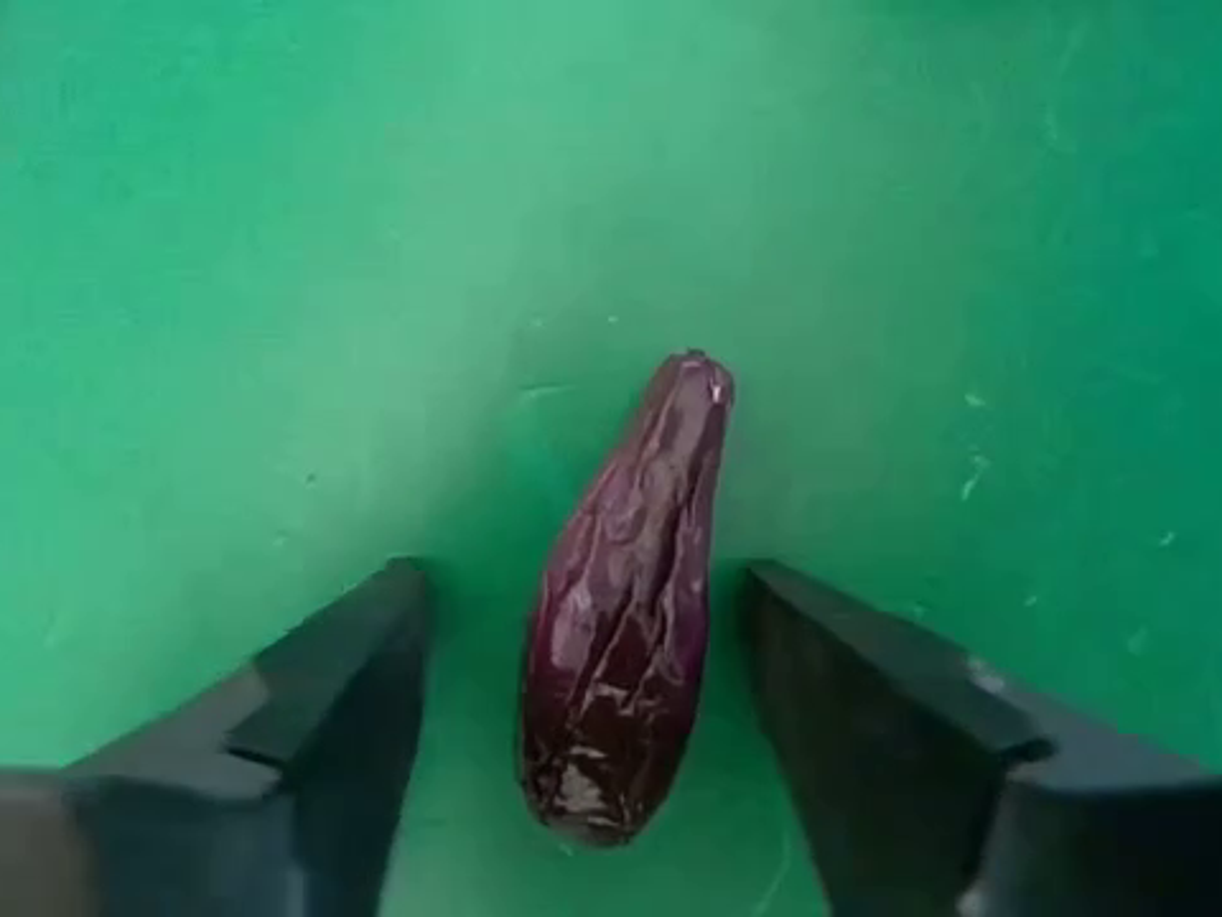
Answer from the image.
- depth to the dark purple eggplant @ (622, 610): 8.8 cm
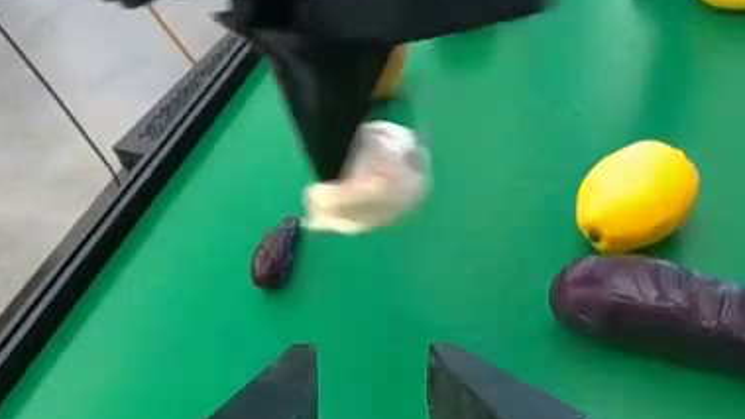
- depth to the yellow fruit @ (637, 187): 31.5 cm
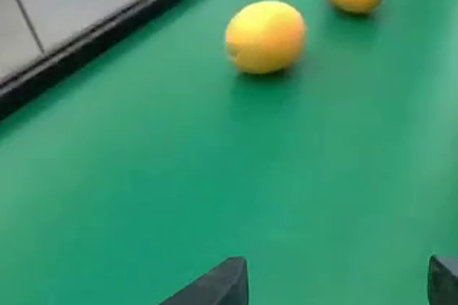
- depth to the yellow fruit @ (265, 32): 37.9 cm
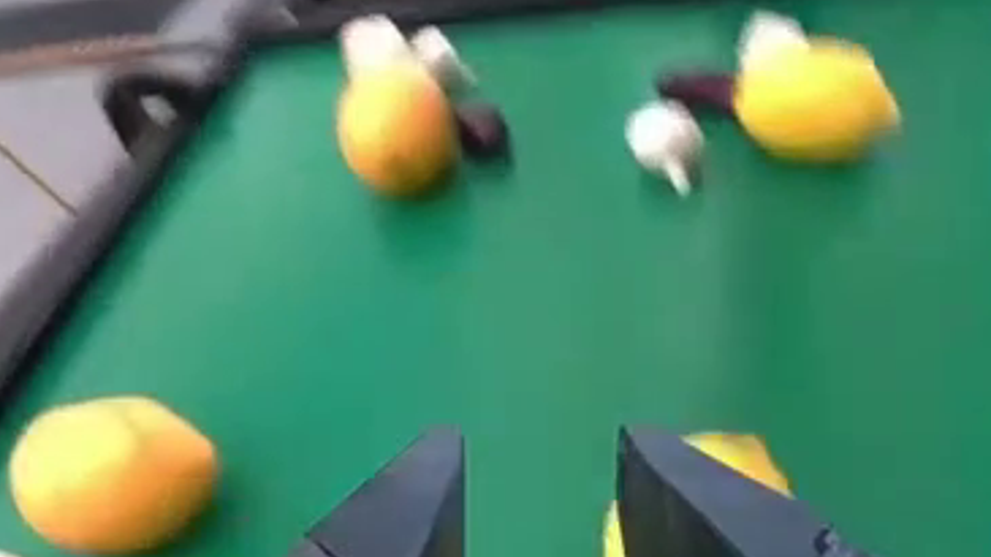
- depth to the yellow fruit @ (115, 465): 31.3 cm
